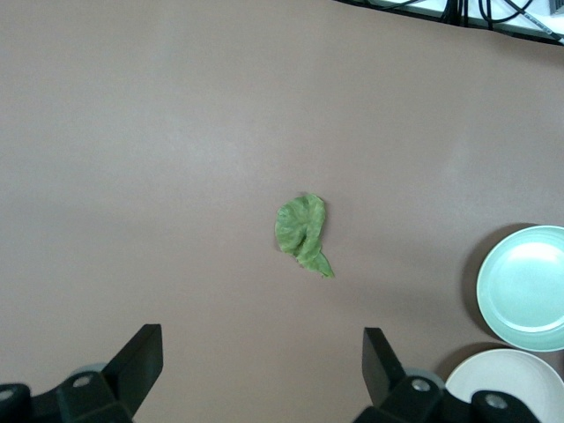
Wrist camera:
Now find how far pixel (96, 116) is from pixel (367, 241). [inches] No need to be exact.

Straight line: 20 in.

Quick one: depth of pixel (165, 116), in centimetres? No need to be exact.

Roughly 57 cm.

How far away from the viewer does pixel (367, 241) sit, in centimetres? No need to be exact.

That's 56 cm.

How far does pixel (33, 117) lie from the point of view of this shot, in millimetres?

Roughly 590 mm.

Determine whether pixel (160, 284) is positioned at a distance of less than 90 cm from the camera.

yes

